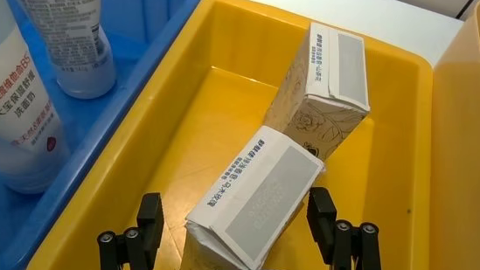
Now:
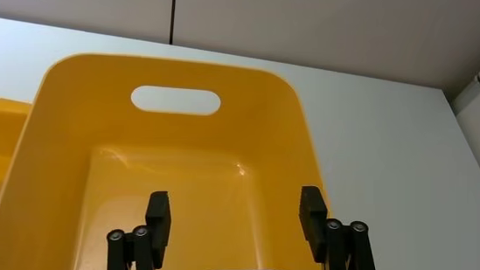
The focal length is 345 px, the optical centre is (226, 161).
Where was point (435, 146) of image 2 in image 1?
out of view
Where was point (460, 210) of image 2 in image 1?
out of view
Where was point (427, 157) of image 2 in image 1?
out of view
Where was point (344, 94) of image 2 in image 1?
out of view
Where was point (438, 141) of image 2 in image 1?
out of view
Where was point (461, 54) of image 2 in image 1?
out of view
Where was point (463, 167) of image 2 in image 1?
out of view
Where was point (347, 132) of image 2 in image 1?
out of view
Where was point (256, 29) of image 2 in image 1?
out of view
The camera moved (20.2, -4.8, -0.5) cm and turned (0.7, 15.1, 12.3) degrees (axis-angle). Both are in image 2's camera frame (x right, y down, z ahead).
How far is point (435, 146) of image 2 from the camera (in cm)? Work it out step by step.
Same point in image 1: out of view, so can't triangulate
Depth by eye ≈ 44.3 cm
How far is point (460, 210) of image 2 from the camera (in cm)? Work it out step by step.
Same point in image 1: out of view, so can't triangulate
Depth by eye ≈ 39.1 cm
